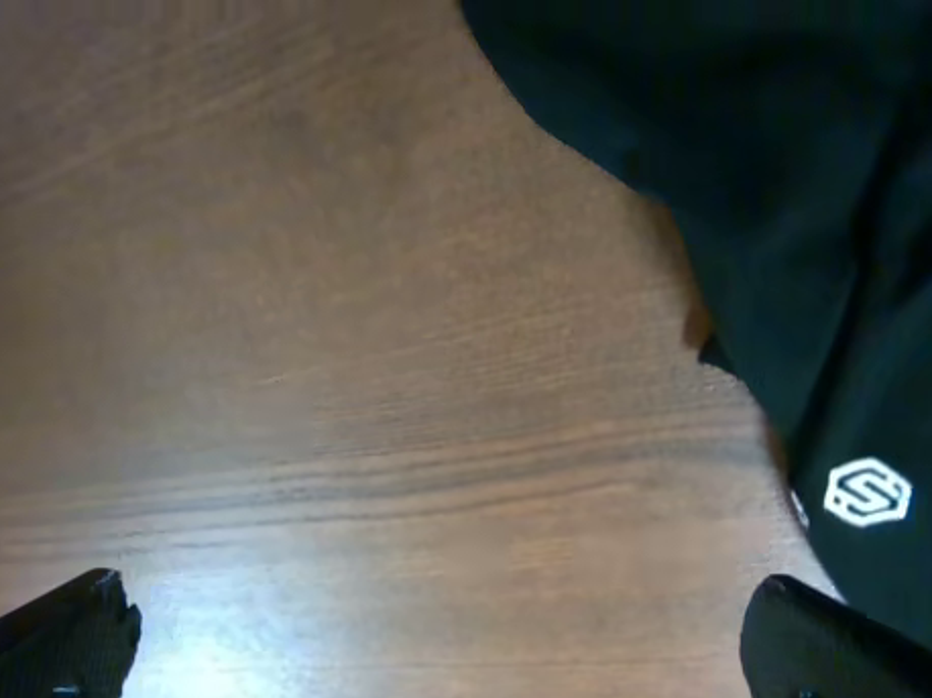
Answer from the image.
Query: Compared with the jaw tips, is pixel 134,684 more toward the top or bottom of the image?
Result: bottom
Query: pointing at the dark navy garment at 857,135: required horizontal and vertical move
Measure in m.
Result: right: 0.115, up: 0.054
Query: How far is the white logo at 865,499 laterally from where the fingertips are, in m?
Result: right: 0.131
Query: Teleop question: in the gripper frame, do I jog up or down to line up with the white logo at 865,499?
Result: down
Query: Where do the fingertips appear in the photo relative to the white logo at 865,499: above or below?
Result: below
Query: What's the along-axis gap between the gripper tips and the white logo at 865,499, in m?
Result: 0.095
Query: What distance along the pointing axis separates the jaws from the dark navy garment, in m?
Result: 0.120
